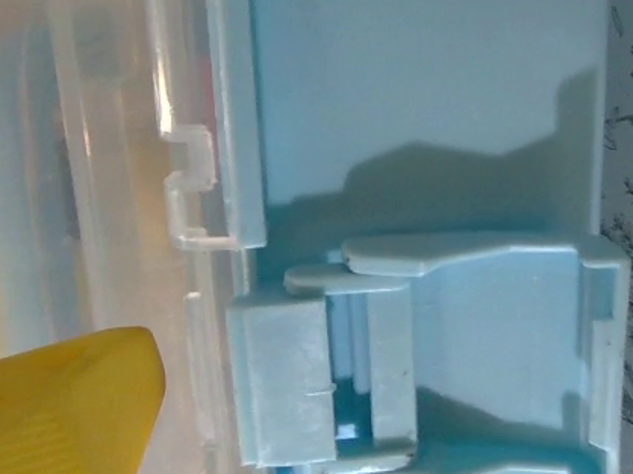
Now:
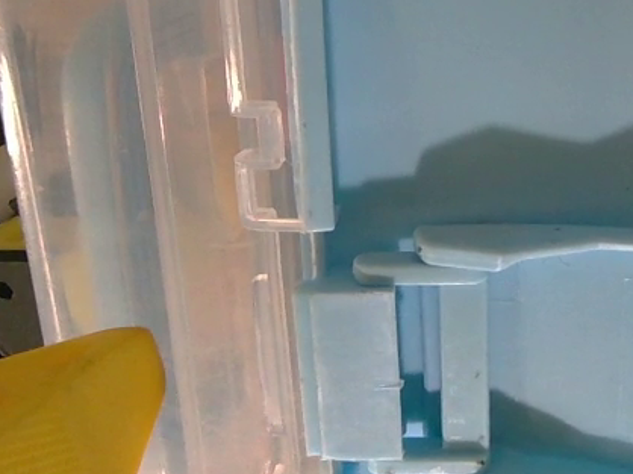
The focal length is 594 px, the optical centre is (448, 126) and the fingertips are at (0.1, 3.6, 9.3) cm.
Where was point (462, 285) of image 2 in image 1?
[388, 291]
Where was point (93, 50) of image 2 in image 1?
[4, 72]
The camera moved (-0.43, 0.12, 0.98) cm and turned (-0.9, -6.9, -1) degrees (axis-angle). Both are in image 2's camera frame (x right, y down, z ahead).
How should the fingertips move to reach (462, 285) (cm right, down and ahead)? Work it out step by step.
Same point in image 1: (388, 291)
Lens distortion: small
Corrected for the turn = (388, 291) rotated by (0.9, 6.9, 1) degrees = (457, 280)
Disparity in x = 457 − 462 = -5 px, too small to triangulate
Depth by eye ≈ 8.3 cm
Right of the camera = (x − centre x) × depth / focal length = (462 − 448) × 8.3 / 594 = 0.2 cm
Down from the camera = (y − centre y) × depth / focal length = (285 − 126) × 8.3 / 594 = 2.2 cm
Offset = (right, down, depth) − fingertips = (0.2, 2.2, 8.3) − (0.1, 3.6, 9.3) = (0.1, -1.4, -1.0) cm
Between the fingers? maybe
